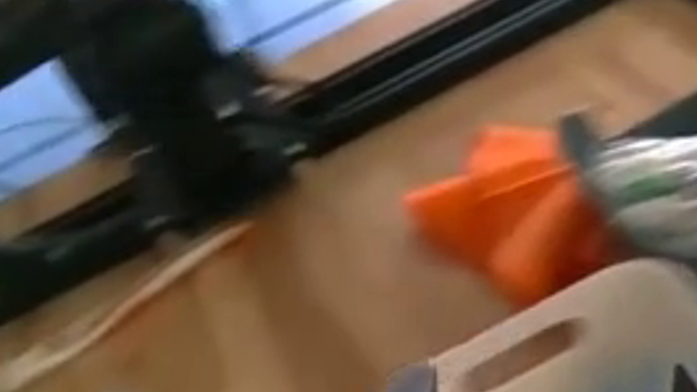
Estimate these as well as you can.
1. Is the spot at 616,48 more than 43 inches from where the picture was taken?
No.
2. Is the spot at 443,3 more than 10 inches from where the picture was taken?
Yes.
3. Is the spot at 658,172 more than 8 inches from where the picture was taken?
Yes.
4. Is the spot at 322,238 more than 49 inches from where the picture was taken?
No.
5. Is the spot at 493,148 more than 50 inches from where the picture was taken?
No.
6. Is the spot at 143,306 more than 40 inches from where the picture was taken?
No.
